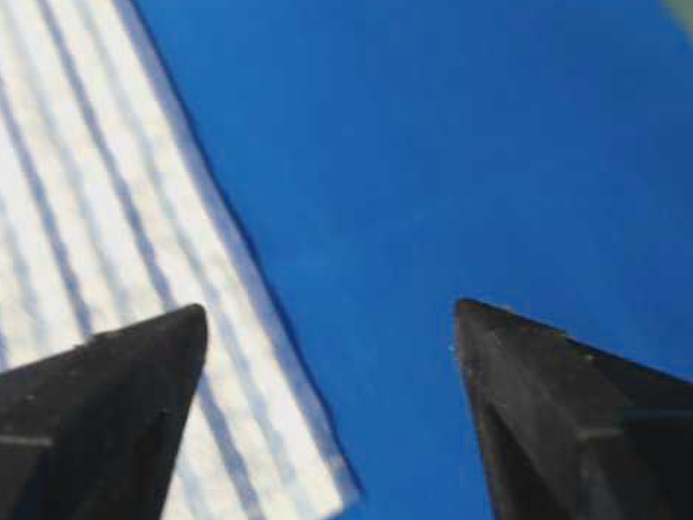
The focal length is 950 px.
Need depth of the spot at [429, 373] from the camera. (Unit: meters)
0.297

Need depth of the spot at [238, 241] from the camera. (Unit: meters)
0.319

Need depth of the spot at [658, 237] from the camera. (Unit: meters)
0.325

